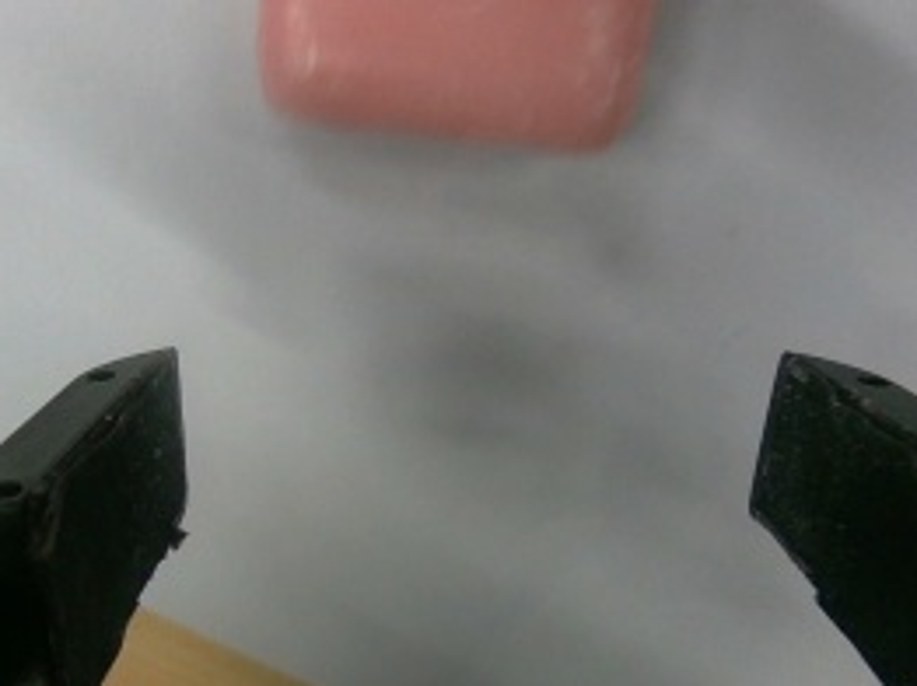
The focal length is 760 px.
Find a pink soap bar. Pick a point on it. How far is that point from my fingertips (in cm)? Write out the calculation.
Where the fingertips would meet: at (454, 407), depth ≈ 11.2 cm
Pink soap bar: at (435, 40), depth ≈ 9.8 cm
Forward = object depth - fingertip depth = 9.8 - 11.2 = -1.4 cm
Right of the fingertips ≈ -0.3 cm
Down from the fingertips ≈ -4.8 cm
Total distance = √(forward² + right² + down²) = √((-1.4)² + (-0.3)² + (-4.8)²) = 5.0 cm
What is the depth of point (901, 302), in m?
0.140
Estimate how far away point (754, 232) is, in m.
0.136
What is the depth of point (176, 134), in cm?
13.2
